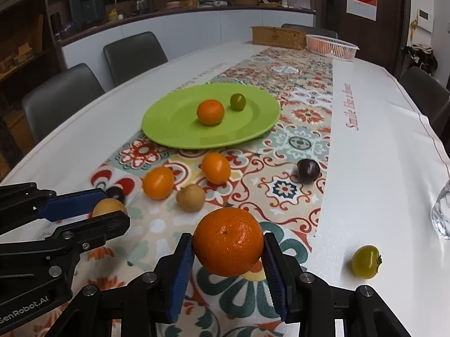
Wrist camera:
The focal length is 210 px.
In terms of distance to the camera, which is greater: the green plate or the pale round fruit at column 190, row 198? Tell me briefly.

It's the green plate.

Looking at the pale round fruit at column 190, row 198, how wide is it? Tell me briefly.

Best guess: 2.8 cm.

